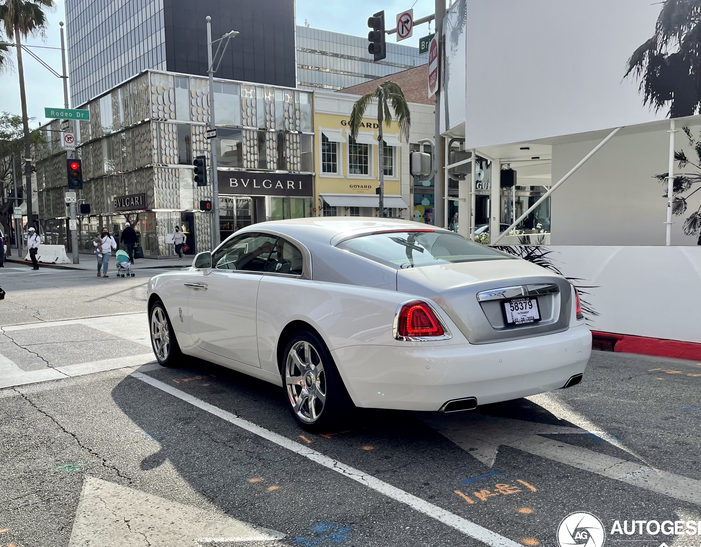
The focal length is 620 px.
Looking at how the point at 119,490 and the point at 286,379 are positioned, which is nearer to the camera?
the point at 119,490

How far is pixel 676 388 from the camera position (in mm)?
5654

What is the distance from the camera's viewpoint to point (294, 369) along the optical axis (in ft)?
15.1

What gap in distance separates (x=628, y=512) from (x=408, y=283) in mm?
1761

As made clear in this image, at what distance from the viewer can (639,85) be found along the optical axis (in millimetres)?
7551

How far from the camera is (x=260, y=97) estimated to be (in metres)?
34.7

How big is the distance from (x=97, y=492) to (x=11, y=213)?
155 ft

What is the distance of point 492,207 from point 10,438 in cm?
767

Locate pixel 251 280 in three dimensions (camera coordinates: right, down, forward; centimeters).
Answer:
(-82, 5, 513)

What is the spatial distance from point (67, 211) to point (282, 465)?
146ft

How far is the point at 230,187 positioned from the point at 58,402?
28.8 meters

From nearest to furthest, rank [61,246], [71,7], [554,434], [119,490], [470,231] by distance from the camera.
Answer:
[119,490], [554,434], [470,231], [61,246], [71,7]

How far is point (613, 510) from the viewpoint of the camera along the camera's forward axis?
10.6ft

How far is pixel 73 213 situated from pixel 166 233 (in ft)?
19.2

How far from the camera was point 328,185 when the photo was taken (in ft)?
122

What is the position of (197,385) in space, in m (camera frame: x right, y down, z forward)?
(-1.47, 1.07, 5.98)

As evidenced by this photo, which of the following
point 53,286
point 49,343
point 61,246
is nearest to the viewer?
point 49,343

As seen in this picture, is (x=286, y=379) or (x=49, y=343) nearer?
(x=286, y=379)

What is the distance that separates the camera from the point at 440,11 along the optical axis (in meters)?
11.3

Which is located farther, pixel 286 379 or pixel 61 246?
pixel 61 246

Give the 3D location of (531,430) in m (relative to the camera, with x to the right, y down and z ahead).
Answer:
(1.32, 1.14, 4.52)

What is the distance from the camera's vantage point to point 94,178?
128 feet

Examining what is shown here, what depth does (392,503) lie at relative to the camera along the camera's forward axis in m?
3.37
